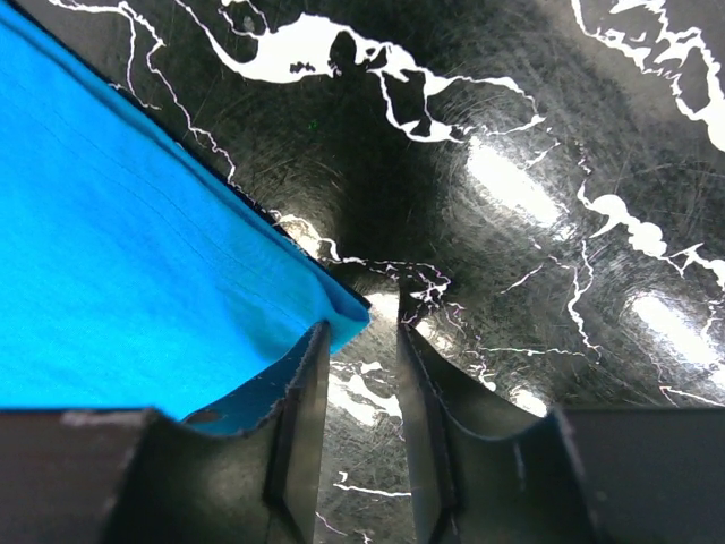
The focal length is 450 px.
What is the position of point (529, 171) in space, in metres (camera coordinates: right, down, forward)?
(0.046, -0.030, 0.125)

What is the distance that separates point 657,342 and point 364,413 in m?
0.108

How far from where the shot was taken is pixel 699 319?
14.4 cm

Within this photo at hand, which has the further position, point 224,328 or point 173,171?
point 224,328

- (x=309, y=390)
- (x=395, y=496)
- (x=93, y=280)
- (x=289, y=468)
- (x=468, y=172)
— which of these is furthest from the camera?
(x=395, y=496)

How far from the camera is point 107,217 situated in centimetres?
14.0

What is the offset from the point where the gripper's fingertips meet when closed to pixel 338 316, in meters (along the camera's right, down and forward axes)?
(-0.008, -0.006, 0.003)

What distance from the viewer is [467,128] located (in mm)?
121

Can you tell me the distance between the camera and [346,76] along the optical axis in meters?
0.117

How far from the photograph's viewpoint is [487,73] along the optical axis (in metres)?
0.114

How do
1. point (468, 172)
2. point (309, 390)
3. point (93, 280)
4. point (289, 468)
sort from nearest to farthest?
1. point (289, 468)
2. point (309, 390)
3. point (468, 172)
4. point (93, 280)

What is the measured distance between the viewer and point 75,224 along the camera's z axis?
142 millimetres

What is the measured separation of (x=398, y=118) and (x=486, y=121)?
24 mm

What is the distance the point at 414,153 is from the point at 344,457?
5.10 inches

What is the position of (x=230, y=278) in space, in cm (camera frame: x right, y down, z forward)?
(-4.6, 0.0, 14.8)

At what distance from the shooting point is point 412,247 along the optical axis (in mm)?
140

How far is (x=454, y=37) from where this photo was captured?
111 millimetres

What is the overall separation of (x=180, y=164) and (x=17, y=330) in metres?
0.099

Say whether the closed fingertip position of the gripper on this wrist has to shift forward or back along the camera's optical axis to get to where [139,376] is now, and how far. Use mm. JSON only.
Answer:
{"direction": "forward", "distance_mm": 22}

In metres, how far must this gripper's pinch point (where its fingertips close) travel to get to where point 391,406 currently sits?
0.040

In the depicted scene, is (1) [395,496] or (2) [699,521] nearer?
(2) [699,521]

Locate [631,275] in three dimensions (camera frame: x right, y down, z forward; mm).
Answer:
(83, 0, 138)

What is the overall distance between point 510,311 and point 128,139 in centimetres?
12.9

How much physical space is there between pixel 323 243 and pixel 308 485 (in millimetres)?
70

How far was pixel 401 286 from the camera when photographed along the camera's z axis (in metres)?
0.146

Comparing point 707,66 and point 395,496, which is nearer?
point 707,66

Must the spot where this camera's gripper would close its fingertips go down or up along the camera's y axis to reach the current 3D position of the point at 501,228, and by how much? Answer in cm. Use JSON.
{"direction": "up", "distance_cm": 3.4}
